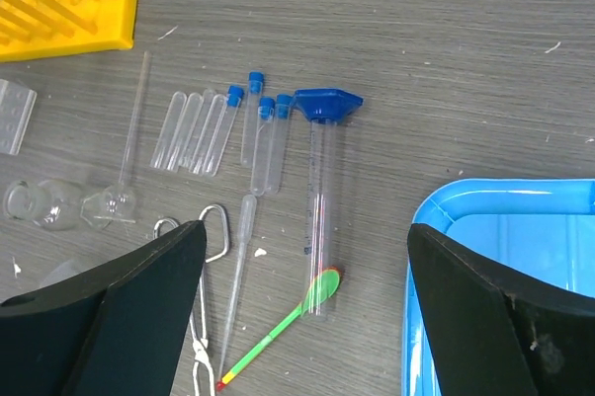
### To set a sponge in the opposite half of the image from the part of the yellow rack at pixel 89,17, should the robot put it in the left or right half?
Right

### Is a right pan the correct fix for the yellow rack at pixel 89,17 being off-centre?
No

